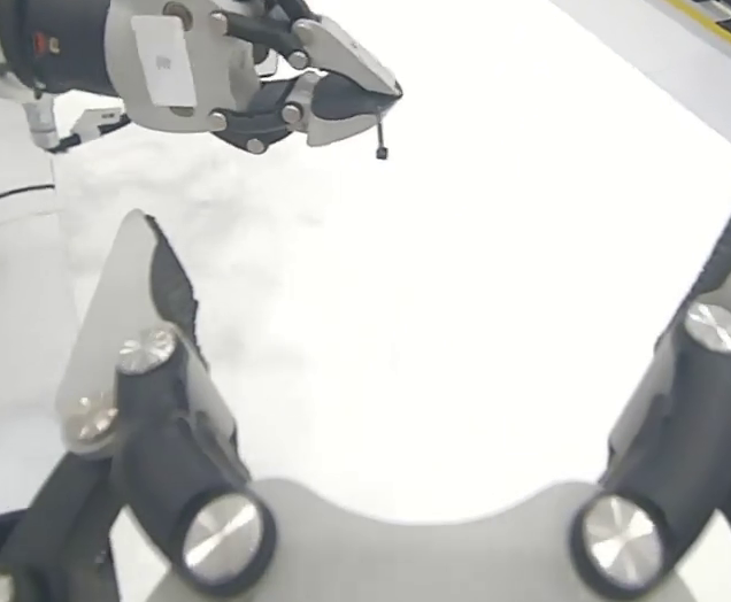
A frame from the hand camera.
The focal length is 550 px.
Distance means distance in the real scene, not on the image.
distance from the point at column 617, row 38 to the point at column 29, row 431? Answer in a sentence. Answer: From the point at column 617, row 38 to the point at column 29, row 431 it is 2111 mm.
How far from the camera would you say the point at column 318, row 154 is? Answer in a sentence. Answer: Relative to the camera, the point at column 318, row 154 sits at a depth of 399 mm.
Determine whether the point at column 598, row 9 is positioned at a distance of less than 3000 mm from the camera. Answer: yes
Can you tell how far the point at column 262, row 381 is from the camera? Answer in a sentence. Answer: In camera coordinates, the point at column 262, row 381 has a depth of 302 mm.
